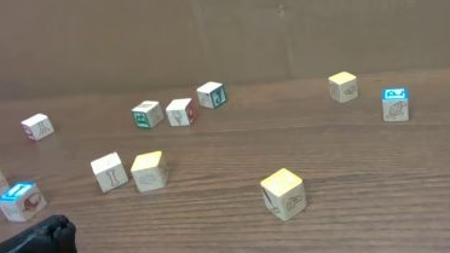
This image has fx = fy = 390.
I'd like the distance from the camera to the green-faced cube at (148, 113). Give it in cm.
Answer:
around 56.7cm
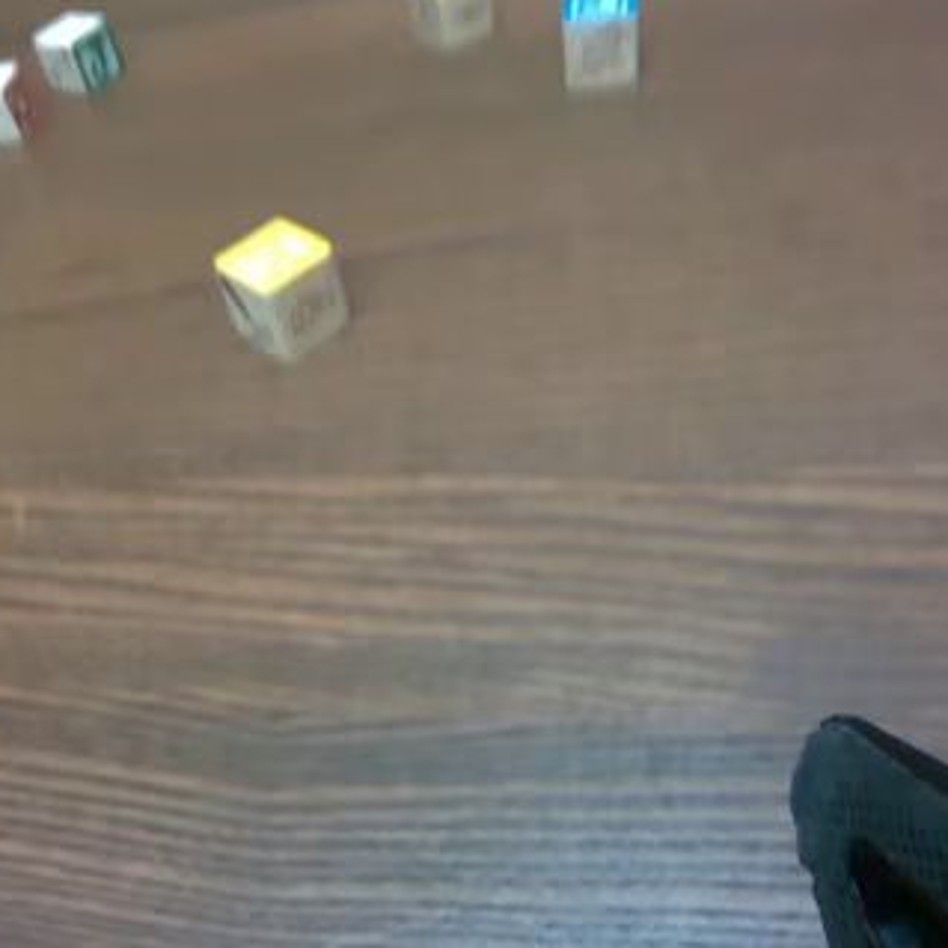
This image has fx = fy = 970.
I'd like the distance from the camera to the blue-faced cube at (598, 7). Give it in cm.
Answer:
around 39.0cm
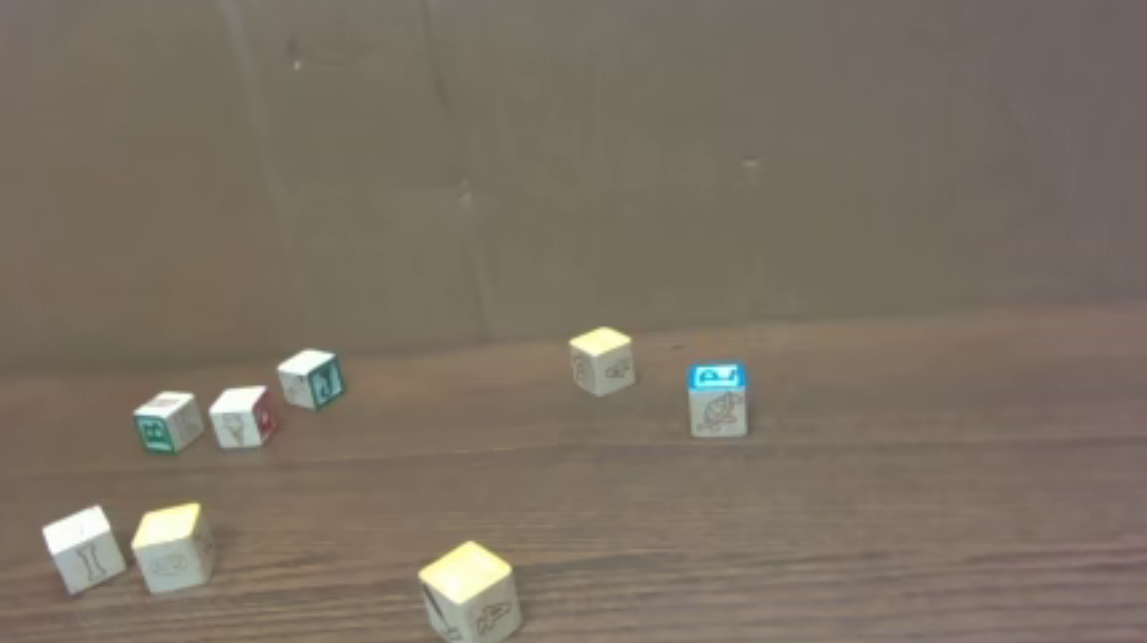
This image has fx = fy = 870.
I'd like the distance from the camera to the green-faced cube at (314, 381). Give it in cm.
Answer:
around 59.1cm
